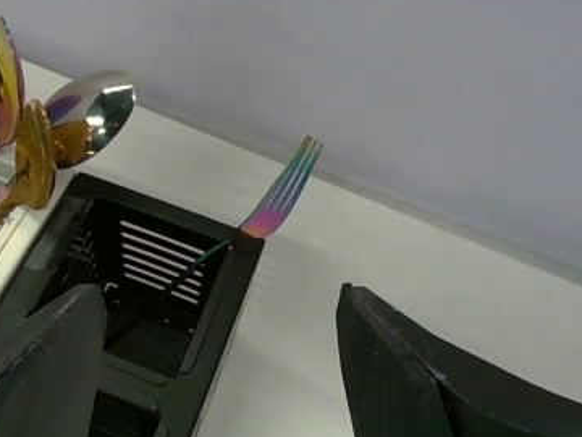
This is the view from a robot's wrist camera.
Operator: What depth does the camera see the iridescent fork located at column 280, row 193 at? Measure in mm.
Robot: Approximately 303 mm.
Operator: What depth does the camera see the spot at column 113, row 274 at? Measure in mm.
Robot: Approximately 394 mm.
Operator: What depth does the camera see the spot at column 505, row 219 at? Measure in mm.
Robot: Approximately 512 mm.
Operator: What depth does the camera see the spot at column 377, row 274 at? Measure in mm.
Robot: Approximately 485 mm.
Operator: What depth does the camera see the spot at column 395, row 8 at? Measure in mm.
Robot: Approximately 394 mm.
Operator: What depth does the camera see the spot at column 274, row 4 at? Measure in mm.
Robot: Approximately 419 mm.
